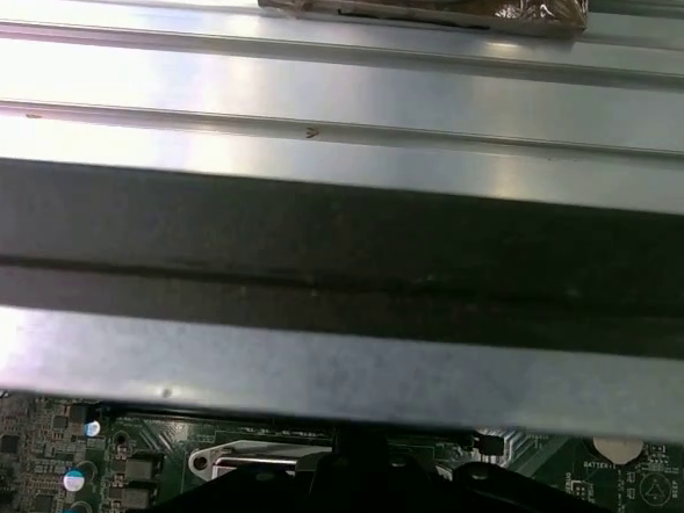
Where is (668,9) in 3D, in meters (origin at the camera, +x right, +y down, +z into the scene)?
(0.167, -0.126, 0.237)

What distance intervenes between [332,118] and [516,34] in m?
0.10

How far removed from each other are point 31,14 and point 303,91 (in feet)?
0.45

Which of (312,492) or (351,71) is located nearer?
(312,492)

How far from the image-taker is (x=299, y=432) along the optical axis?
7.02 inches

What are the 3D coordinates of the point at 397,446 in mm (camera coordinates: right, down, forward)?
(22, 74, 180)

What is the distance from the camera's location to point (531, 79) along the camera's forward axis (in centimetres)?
22.9

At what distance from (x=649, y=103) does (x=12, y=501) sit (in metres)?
0.33

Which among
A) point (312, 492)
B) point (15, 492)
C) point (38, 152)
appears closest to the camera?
point (312, 492)

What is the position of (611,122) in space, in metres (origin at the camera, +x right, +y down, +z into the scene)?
(0.132, -0.066, 0.227)

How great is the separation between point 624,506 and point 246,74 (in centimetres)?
24.6

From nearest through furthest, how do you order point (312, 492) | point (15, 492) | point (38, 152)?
point (312, 492), point (15, 492), point (38, 152)

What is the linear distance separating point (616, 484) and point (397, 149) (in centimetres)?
16.8

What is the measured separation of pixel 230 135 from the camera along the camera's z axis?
0.22 m

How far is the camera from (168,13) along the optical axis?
22.2 cm

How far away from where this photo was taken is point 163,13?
221 millimetres

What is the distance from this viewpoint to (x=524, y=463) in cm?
18.2

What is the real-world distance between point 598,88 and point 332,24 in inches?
5.33

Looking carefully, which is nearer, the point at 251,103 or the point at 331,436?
the point at 331,436

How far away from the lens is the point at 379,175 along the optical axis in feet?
0.72

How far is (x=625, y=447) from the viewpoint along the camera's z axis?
7.03 inches

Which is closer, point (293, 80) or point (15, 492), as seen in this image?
point (15, 492)

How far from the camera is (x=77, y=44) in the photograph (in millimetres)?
218
